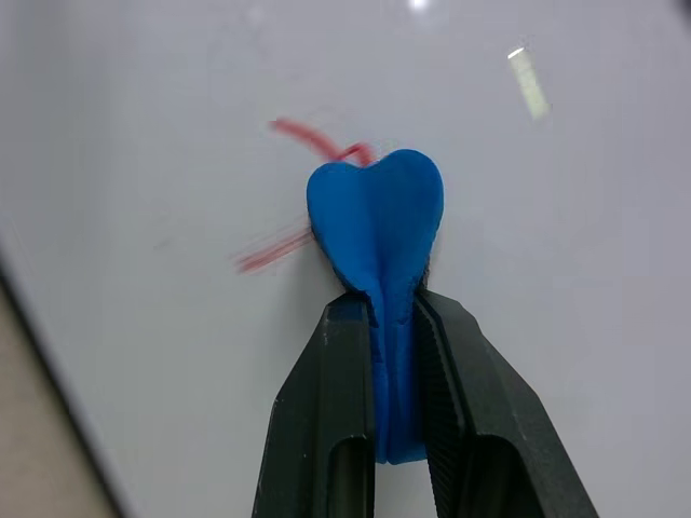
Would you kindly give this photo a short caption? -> Gripper holding a blue item over red marks
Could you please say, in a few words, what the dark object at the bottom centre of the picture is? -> The jaws of a gripper
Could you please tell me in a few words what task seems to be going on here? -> Wiping red marks off a white surface
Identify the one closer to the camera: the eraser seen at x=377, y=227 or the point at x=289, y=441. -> the point at x=289, y=441
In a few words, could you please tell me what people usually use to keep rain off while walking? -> An umbrella or raincoat
